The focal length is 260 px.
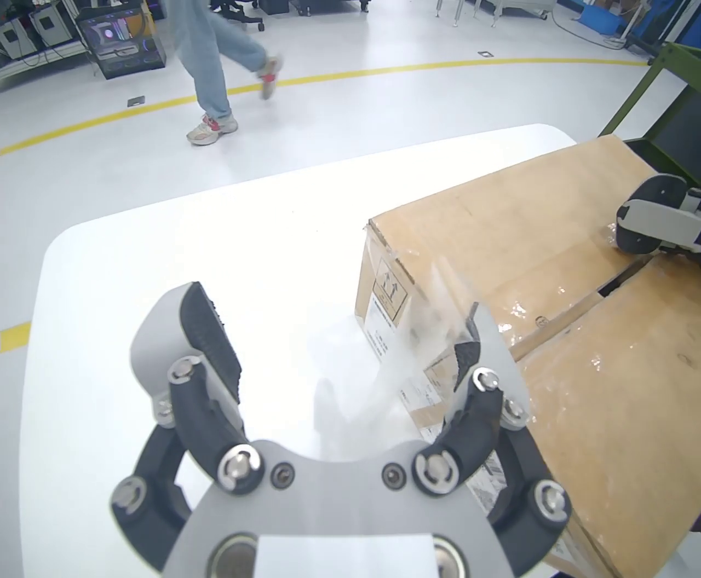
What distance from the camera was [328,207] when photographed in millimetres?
417

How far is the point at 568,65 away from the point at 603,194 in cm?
407.4

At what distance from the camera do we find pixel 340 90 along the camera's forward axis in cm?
193.4

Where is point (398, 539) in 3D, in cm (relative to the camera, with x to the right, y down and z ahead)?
(1.1, 4.9, 4.9)

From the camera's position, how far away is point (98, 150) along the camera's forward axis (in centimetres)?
146.5

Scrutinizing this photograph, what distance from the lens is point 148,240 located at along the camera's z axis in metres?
0.376

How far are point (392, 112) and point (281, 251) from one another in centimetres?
193.5

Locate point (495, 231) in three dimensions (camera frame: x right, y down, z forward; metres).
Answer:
(0.112, -0.045, 0.187)

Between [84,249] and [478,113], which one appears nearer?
[84,249]

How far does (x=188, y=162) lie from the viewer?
1.434m

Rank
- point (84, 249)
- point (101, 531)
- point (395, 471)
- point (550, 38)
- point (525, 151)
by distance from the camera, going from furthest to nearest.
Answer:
1. point (550, 38)
2. point (525, 151)
3. point (84, 249)
4. point (101, 531)
5. point (395, 471)

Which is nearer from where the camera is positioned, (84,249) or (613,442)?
(613,442)

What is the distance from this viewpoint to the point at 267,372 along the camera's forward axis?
0.968 feet

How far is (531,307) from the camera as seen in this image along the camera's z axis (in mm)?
160

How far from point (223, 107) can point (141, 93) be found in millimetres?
968

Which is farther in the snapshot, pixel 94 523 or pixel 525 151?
pixel 525 151

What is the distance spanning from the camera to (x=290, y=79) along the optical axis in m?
1.987

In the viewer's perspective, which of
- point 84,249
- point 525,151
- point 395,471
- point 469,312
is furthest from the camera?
point 525,151

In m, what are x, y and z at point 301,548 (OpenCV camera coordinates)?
(-0.008, 0.049, 0.048)

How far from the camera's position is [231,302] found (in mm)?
334

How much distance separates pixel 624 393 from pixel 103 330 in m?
0.488

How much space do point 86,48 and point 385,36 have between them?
2.695 m

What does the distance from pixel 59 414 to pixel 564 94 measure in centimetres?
355.7
